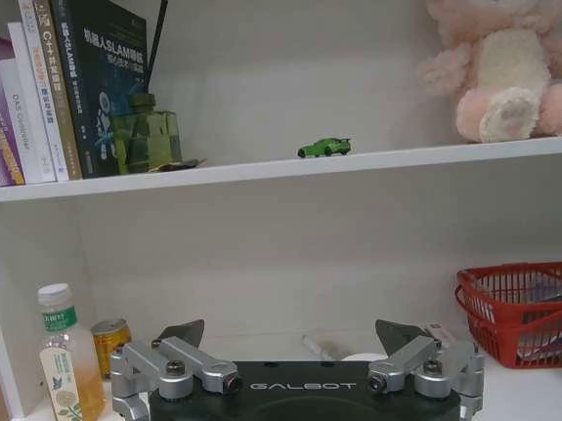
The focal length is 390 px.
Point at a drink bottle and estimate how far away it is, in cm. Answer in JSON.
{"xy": [66, 357], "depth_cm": 52.5}
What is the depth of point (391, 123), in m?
0.676
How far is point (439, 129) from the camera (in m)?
0.672
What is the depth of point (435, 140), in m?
0.676
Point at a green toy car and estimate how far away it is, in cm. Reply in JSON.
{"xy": [324, 147], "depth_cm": 53.4}
